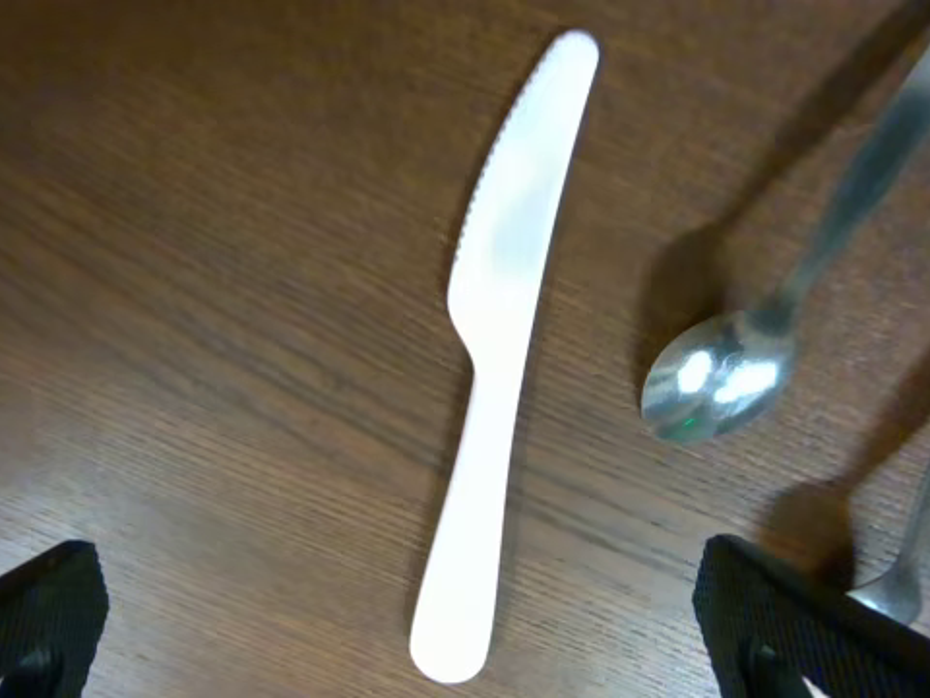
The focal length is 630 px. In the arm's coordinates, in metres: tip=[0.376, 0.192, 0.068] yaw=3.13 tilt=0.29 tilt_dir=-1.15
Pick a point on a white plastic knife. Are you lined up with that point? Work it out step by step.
White plastic knife: at (491, 369)
Spot straight below the gripper: (437, 421)
Offset right in the image ≈ 0.014 m
Offset up in the image ≈ 0.015 m
Image right, in the arm's axes = (cos(yaw), sin(yaw)) = (cos(3.13), sin(3.13)) = (-1.000, 0.012)
Image up, in the arm's axes = (-sin(yaw), cos(yaw)) = (-0.012, -1.000)
Move = offset right × image right + offset up × image up = 0.014 × (-1.000, 0.012) + 0.015 × (-0.012, -1.000) = (-0.014, -0.015) m
New position = tip + move = (0.376, 0.192) + (-0.014, -0.015) = (0.362, 0.177) m
Length of the move = √((-0.014)² + (-0.015)²) = 0.021 m
Lined up (within 0.02 m)? 0.021 ≥ 0.02, so no
